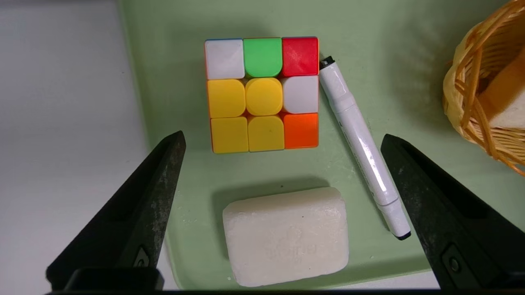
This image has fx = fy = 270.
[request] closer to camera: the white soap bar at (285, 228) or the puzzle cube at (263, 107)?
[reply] the puzzle cube
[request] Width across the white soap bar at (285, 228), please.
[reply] around 84 mm
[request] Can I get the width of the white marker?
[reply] around 16 mm
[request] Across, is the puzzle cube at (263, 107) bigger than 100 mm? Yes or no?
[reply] no
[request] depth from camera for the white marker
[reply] around 180 mm
